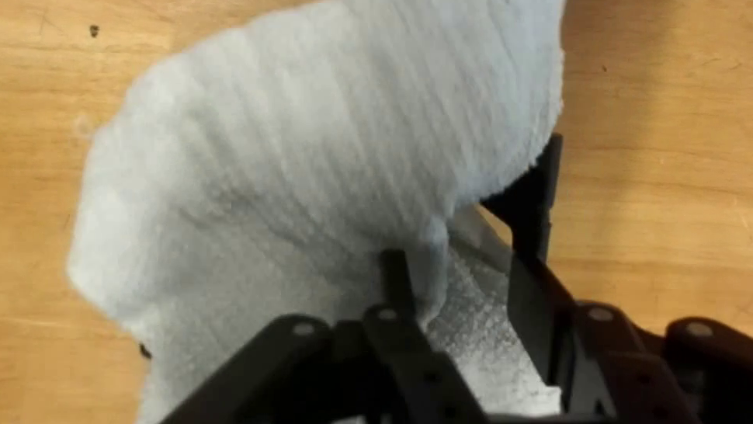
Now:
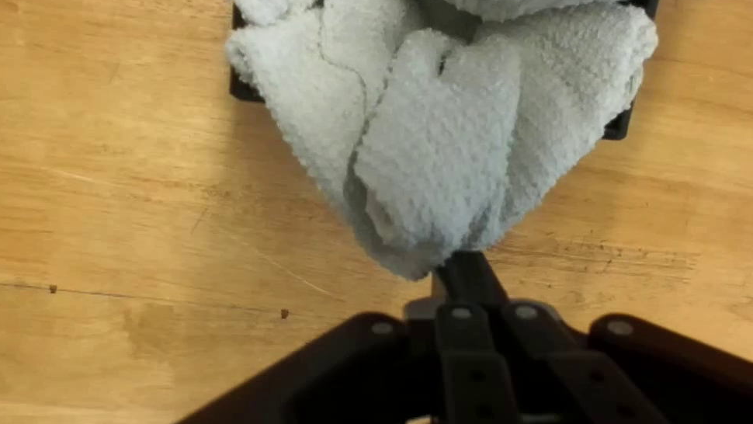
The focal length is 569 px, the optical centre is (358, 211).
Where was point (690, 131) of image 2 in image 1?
[648, 213]
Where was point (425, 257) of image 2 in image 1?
moved
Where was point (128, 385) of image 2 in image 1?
out of view
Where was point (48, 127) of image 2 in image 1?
[6, 281]
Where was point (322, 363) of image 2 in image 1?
on the gripper
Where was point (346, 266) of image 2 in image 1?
hidden
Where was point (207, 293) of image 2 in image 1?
hidden
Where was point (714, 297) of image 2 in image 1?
hidden
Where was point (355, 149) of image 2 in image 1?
hidden
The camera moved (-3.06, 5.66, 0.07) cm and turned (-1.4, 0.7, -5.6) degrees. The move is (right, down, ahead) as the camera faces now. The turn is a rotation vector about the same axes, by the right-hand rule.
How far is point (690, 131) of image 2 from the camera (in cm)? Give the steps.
In image 1: (648, 213)
Lens distortion: small
Corrected for the turn = (648, 213) rotated by (1.4, -0.7, 5.6) degrees = (638, 227)
Shift in y = 227 - 131 = 96 px
Pixels from centre = 227 - 211 = 16 px
Depth = (focal length · move down - pixels from centre · move ahead) / shift = (569 · 5.66 - 16 · 0.07) / 96 = (3220.54 - 1.12) / 96 = 3219.42 / 96 = 33.5 cm
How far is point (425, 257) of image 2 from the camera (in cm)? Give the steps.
In image 1: it moved, so can't triangulate
Depth by eye ≈ 16.0 cm
